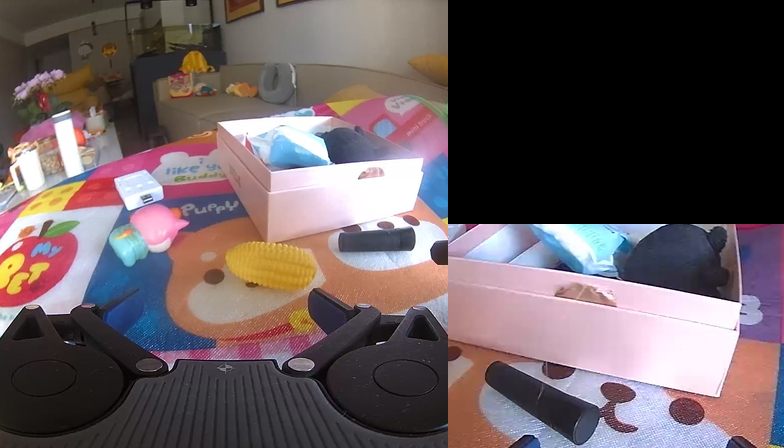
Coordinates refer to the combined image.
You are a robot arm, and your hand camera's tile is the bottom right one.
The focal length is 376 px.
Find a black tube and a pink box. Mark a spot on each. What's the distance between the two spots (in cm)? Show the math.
Black tube: at (541, 402), depth ≈ 19.7 cm
Pink box: at (586, 325), depth ≈ 22.2 cm
Difference in the image plane ≈ 4.8 cm
Depth difference = 22.2 - 19.7 = 2.5 cm
Straight-line distance = √(difference in the image plane² + depth difference²) = √(4.8² + 2.5²) = 5.4 cm
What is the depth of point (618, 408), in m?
0.221
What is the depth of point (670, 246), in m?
0.262
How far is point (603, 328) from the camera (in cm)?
22.0
